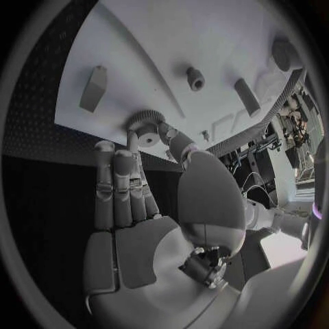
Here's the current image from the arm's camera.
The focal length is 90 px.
Tell me the distance between the camera and the spot at pixel (x=142, y=132). 12.1 centimetres.
Tell me the distance between the camera and the gear located at (x=144, y=127). 12.0 centimetres.
Tell me the distance between the camera and the spot at pixel (x=177, y=124). 15.3 centimetres.
Tell me the distance between the camera and the spot at pixel (x=193, y=97). 9.1 centimetres.
Tell me the distance between the camera and the spot at pixel (x=197, y=118). 14.9 centimetres.
